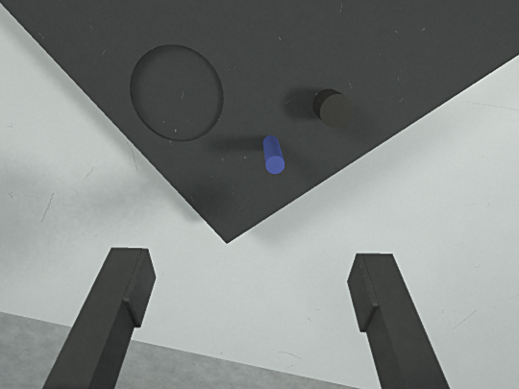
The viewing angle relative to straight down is 25 degrees.
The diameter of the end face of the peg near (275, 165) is 0.8 cm.
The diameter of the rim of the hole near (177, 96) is 4.5 cm.
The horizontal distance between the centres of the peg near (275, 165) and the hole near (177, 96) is 5.2 cm.
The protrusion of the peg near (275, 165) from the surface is 3.4 cm.
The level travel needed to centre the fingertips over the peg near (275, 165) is 2.7 cm.
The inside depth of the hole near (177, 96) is 0.3 cm.
